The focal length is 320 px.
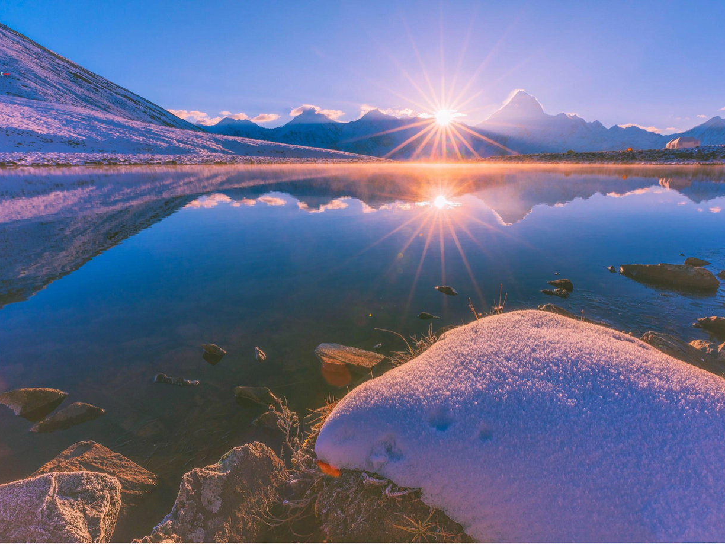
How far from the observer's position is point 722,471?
2147 millimetres

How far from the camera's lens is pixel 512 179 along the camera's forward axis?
179 feet

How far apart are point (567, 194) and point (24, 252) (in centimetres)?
4259

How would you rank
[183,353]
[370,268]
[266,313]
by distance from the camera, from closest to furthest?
[183,353], [266,313], [370,268]

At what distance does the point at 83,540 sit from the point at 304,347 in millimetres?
4789

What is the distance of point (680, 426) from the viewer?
241 cm

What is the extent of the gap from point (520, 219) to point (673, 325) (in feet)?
47.9

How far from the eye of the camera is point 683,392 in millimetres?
2657

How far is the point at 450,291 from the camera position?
34.9 ft

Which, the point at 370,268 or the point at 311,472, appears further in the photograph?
the point at 370,268

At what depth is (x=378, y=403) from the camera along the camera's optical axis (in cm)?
326

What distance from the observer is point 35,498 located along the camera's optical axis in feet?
11.9

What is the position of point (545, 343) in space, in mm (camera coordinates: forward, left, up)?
(3419, -2092, -808)

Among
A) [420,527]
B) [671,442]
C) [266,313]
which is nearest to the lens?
[671,442]

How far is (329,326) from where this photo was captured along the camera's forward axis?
891 cm

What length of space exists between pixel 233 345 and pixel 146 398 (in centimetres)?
202

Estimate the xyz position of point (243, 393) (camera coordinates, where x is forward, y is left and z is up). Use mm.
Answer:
(6397, 2257, -2368)

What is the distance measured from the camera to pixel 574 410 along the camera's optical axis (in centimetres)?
266

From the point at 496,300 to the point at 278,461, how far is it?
7929 mm

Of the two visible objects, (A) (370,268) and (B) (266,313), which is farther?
(A) (370,268)

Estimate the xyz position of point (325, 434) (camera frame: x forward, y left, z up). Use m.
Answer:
(3.38, 0.36, -1.71)

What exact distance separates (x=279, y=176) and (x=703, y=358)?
66660 millimetres

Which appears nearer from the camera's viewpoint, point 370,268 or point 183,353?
point 183,353
